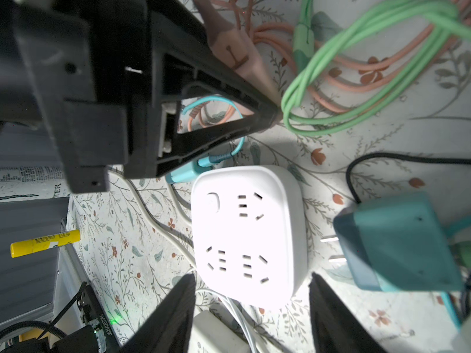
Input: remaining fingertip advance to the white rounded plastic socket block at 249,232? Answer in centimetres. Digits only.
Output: 5.0
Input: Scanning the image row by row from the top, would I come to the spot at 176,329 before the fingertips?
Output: no
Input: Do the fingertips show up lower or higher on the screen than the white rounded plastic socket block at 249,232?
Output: lower
